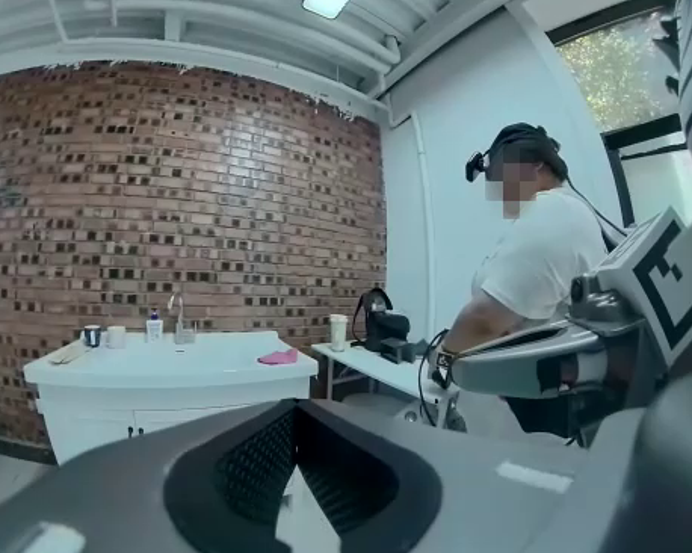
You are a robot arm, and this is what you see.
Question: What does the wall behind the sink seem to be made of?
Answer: Brick

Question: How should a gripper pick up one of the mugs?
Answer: Grip it gently, keeping it upright.

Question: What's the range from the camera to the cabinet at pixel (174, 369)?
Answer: The cabinet at pixel (174, 369) lies at roughly 0.56 meters from the camera.

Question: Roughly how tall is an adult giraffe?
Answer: About 4.5 to 5.5 metres

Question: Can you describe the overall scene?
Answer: This is an indoor room with a patterned wall, a white sink unit and a white table beside it. A person in a white T-shirt stands on the right wearing a dark cap and a head-mounted device. Parts of robotic equipment fill the foreground.

